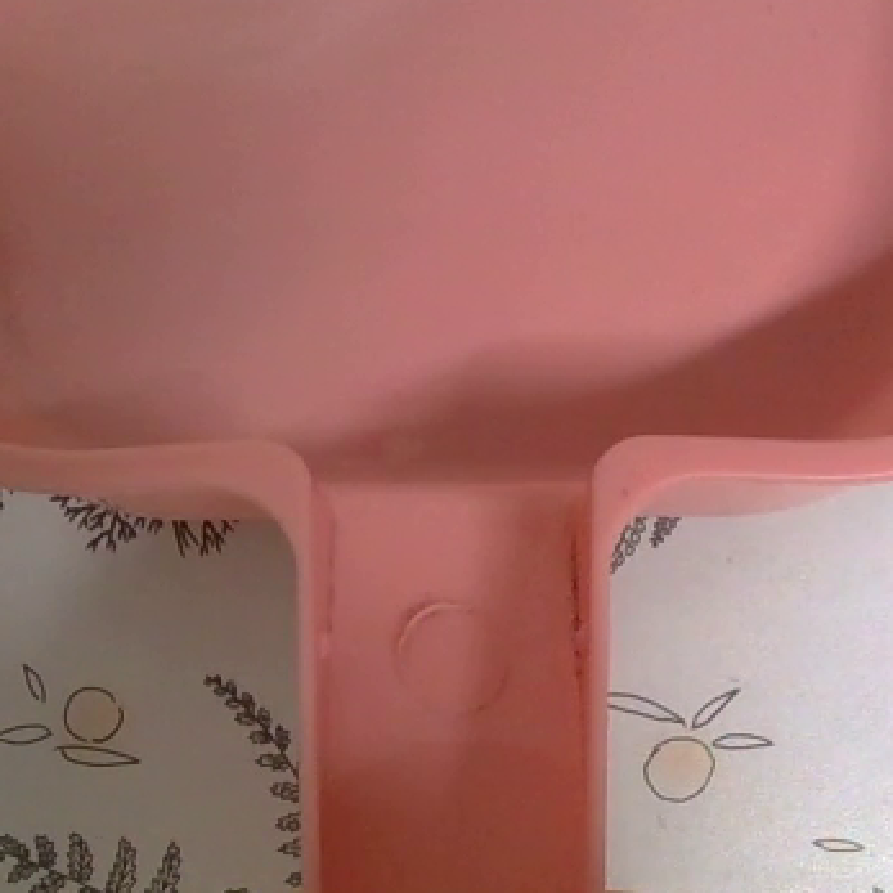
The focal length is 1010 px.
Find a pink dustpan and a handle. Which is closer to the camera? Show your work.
Pink dustpan: at (436, 268), depth ≈ 11.9 cm
Handle: at (454, 644), depth ≈ 8.6 cm
Comparison: 8.6 < 11.9
Answer: handle
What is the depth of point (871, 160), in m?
0.12
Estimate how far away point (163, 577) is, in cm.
12.7
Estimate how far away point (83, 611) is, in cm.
12.7
